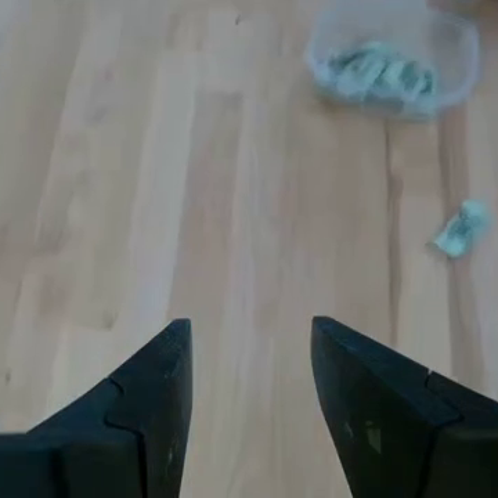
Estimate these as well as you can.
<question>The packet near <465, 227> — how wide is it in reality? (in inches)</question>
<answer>Something like 1.1 inches.</answer>
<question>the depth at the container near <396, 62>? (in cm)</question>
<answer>About 41.9 centimetres from the camera.</answer>
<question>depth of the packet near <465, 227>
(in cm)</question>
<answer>Somewhere near 37.8 centimetres.</answer>
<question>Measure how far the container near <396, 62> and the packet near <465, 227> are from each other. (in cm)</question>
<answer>Approximately 16.8 centimetres.</answer>
